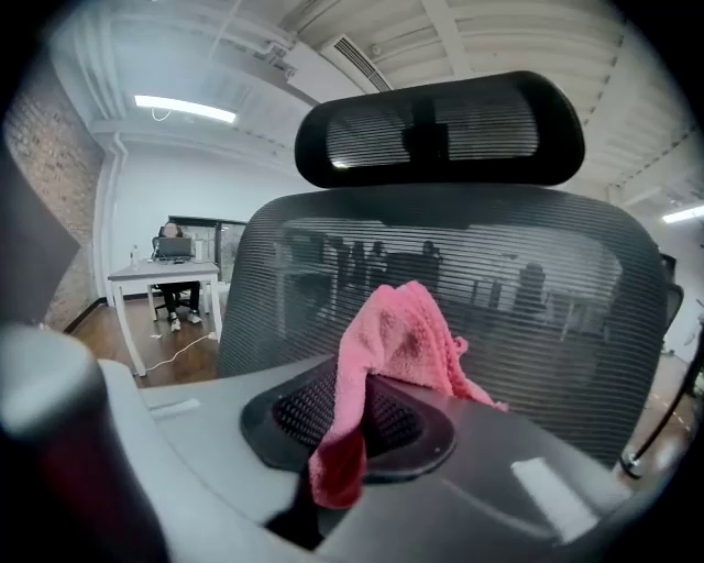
Which of these two is further from the camera: the spot at (422, 198), the cloth at (388, 353)?
=> spot at (422, 198)
In terms of depth, which comes first from the camera: the spot at (388, 382) or the spot at (254, 401)?
=> spot at (254, 401)
whats closer to the camera the spot at (293, 421) or the spot at (209, 316)
=> spot at (293, 421)
distance the spot at (422, 198) and the cloth at (388, 353)
Give it in centimeters. Leave out the unit.
=> 15.2
Does the camera see the spot at (308, 294) from a shorter distance than the spot at (282, 135)?
=> yes
What's the as-the-crow-flies distance from the spot at (388, 382) to the spot at (254, 401)? Give it in centimeters. Leave out the unit.
=> 6.8
